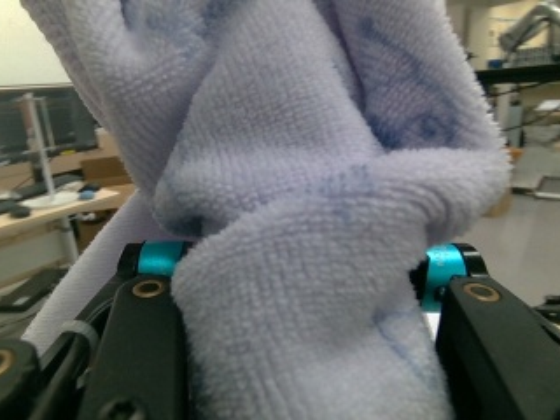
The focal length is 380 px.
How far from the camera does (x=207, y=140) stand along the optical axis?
7.1 cm

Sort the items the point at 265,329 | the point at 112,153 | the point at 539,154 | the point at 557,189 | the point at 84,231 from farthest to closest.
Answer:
1. the point at 539,154
2. the point at 557,189
3. the point at 112,153
4. the point at 84,231
5. the point at 265,329

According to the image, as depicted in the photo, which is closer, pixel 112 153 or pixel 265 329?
pixel 265 329

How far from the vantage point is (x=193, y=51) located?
2.90 inches

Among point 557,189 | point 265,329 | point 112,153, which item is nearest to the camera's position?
point 265,329

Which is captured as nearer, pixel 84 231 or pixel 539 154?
pixel 84 231

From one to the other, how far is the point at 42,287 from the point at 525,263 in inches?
104.19

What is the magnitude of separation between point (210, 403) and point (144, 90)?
58 millimetres

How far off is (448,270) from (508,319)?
0.020 meters

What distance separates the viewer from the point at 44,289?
2.034 metres

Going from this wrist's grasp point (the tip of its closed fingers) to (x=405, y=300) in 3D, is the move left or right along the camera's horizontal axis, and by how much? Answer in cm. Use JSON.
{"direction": "right", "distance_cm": 2.1}

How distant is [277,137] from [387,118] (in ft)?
0.073

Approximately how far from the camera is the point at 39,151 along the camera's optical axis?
150.1 centimetres

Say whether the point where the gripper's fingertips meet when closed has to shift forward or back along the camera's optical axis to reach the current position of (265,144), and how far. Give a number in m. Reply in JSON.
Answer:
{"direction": "back", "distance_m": 0.045}

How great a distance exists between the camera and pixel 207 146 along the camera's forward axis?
7.1 centimetres

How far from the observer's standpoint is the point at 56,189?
168.7 cm

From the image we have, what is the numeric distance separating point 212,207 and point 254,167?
0.010 metres

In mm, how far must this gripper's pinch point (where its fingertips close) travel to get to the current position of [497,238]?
2681

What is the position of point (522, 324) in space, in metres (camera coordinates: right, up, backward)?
(0.042, -0.020, -0.069)

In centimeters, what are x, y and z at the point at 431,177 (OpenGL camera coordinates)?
(2.5, 0.5, -6.4)

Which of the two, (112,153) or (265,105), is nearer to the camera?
(265,105)

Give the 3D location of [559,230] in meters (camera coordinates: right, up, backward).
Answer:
(1.743, -0.126, -2.491)

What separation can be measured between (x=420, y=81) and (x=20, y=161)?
1.927 m

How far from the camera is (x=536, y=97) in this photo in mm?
3458

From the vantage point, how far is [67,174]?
2406 mm

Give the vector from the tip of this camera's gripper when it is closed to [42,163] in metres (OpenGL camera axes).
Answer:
(-0.990, 0.201, -1.396)

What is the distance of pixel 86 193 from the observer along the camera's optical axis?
1.572 meters
